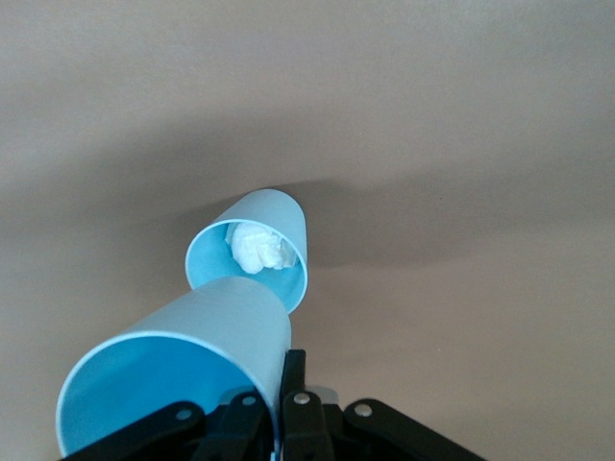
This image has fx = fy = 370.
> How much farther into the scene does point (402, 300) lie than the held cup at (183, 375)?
around 14.6 cm
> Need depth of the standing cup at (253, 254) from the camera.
around 23.9 cm
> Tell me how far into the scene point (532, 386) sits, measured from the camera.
around 35.0 cm
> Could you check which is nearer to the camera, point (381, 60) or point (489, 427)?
point (381, 60)
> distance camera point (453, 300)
around 31.9 cm
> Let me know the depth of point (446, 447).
around 9.3 cm
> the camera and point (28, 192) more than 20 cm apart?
yes
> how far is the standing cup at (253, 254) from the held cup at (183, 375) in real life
around 8.5 cm
